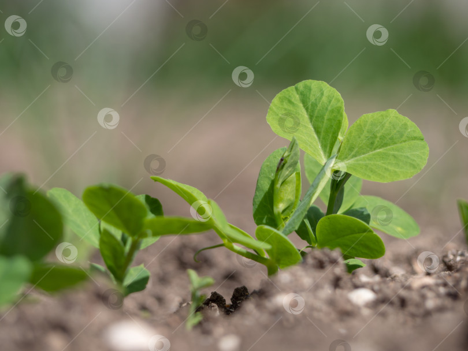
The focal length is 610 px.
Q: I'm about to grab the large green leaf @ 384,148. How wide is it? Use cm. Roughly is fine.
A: approximately 2 cm
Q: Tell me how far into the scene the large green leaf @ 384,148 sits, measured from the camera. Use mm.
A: approximately 196 mm
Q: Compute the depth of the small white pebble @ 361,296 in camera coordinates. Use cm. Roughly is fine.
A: approximately 18 cm
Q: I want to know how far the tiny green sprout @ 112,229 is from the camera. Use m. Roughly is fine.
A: approximately 0.19 m
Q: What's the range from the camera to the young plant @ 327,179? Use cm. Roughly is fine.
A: approximately 19 cm
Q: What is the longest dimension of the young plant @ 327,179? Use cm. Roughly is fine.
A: approximately 9 cm
